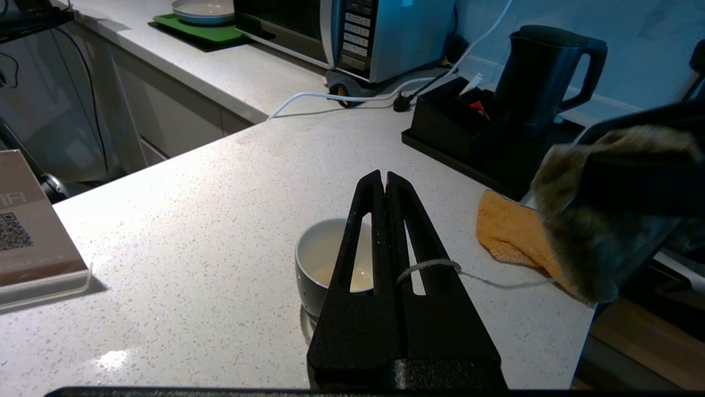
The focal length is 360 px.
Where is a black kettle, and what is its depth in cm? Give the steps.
Position in the image: (549, 48)
Edge pixels: (534, 135), (562, 29)
Span in pixels = sqrt((562 - 534)^2 + (135 - 29)^2) = 110 px
Physical span: about 20.0 cm
Distance = focal length * physical span / span in pixels = 360 * 20.0 / 110 = 65.5 cm
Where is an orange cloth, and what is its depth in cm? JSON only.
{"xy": [510, 232], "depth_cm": 47.8}
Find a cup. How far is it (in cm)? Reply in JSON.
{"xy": [319, 241], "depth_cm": 34.5}
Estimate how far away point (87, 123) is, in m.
1.538
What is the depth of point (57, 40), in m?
1.315
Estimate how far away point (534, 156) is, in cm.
65.6
